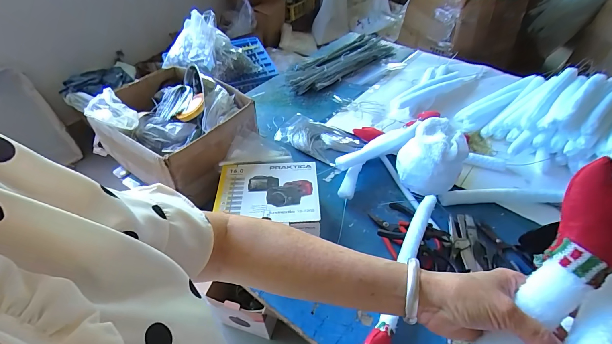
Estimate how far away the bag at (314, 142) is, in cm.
95.6
